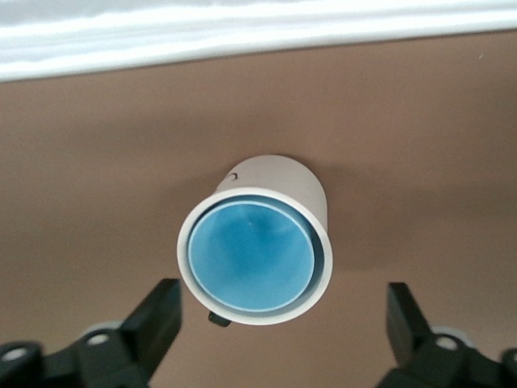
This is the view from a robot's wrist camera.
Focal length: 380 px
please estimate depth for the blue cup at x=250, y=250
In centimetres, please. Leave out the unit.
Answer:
21.9
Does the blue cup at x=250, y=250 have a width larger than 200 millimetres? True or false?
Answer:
False.
